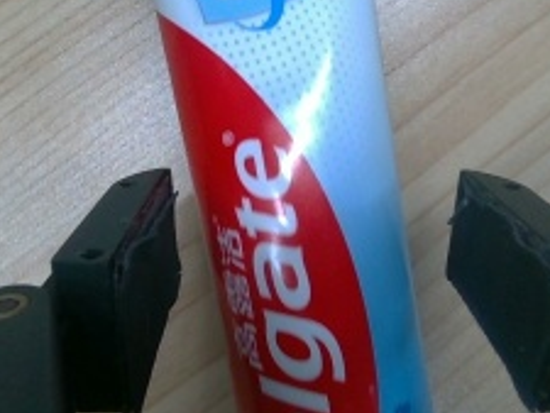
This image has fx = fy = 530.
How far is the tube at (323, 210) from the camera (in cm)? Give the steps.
Physical span ~ 3.3 cm
Opposite edges: (203, 228), (399, 200)
Apparent span = sqrt((399 - 203)**2 + (228 - 200)**2) = 198 px
Depth = focal length * physical span / apparent span = 530 * 3.3 / 198 = 8.8 cm
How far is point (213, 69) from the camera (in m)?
0.094
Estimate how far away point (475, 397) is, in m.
0.129
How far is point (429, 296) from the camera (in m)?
0.127
